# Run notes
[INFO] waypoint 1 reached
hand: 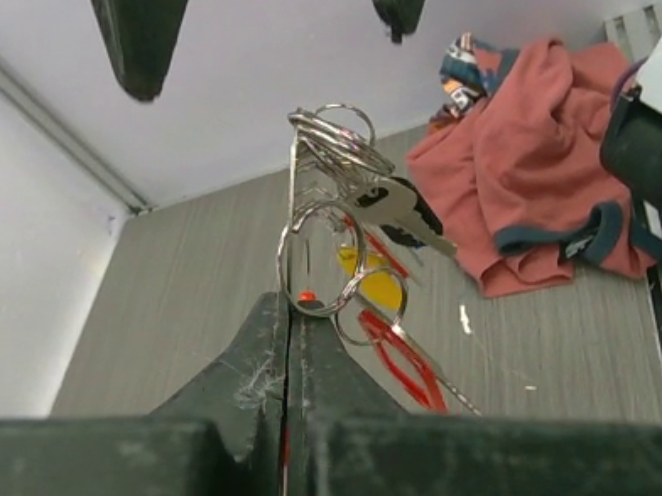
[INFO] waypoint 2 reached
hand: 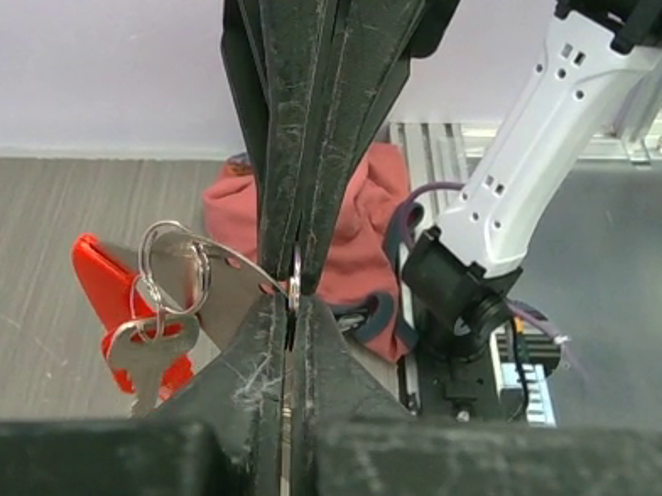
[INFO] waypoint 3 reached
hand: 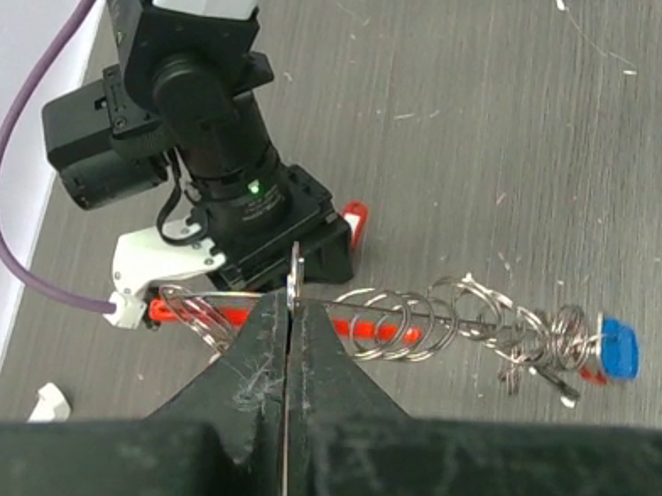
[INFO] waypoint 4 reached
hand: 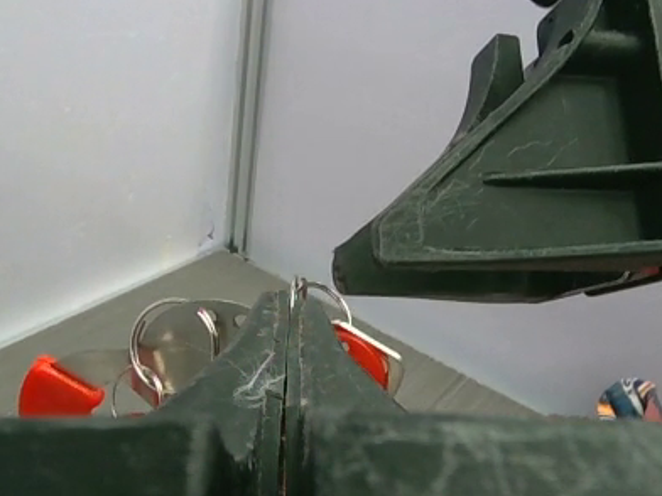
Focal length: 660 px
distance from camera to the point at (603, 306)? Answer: 74.8 centimeters.
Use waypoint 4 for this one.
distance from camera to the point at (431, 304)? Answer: 86.8 centimeters.
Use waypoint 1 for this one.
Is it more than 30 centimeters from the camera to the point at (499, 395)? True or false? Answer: True.
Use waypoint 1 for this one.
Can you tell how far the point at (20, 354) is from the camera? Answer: 84.0 centimeters.
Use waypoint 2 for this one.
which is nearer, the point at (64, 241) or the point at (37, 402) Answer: The point at (37, 402).
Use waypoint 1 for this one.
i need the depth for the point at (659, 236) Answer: 52.9 centimeters.
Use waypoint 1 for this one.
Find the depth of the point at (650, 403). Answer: 48.2 centimeters.
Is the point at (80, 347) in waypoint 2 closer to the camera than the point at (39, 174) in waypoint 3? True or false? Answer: True.
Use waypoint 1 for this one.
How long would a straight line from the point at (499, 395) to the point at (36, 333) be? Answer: 62.2 centimeters.
